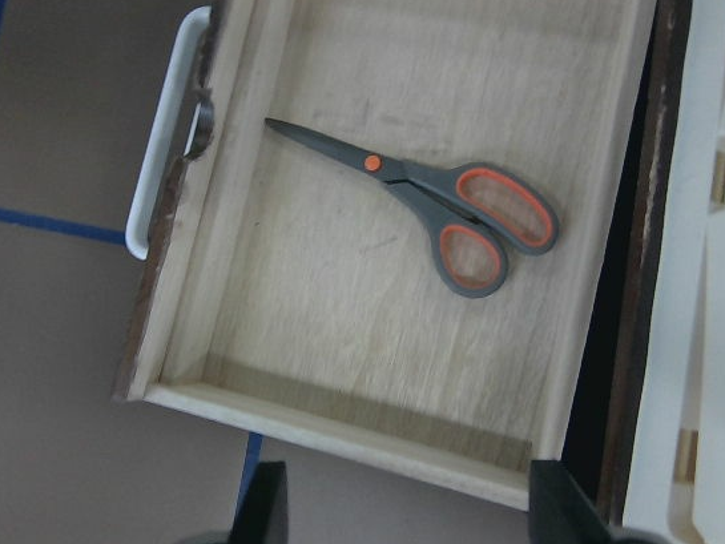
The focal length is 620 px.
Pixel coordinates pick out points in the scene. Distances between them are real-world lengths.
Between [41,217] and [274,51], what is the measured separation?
209 mm

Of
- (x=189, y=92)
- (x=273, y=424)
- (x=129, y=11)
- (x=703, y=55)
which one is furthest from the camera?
(x=129, y=11)

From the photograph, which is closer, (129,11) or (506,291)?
(506,291)

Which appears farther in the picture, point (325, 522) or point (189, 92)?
point (325, 522)

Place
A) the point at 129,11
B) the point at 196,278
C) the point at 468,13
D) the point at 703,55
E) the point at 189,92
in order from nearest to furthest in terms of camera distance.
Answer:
the point at 703,55 < the point at 196,278 < the point at 468,13 < the point at 189,92 < the point at 129,11

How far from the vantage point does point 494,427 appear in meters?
0.366

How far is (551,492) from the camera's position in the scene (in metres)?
0.136

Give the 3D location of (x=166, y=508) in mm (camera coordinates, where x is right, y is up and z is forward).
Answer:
(-143, -173, 450)

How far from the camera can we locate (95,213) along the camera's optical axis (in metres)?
0.451

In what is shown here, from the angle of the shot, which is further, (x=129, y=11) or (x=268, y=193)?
(x=129, y=11)

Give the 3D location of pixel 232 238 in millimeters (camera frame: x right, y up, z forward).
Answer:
(-85, 22, 399)

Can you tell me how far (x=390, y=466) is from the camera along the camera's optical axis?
1.070ft

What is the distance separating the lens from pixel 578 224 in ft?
1.215

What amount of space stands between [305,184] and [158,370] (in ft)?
0.483

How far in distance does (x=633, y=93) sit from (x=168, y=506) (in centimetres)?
40.9

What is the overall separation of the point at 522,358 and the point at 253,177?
207 mm

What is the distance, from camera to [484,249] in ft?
1.234

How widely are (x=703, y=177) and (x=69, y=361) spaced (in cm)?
41.4

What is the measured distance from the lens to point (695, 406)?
0.816 feet

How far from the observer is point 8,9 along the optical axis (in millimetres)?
446

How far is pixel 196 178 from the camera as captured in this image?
356mm

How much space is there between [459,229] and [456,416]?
113mm

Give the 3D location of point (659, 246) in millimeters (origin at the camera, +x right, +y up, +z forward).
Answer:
(136, 12, 283)
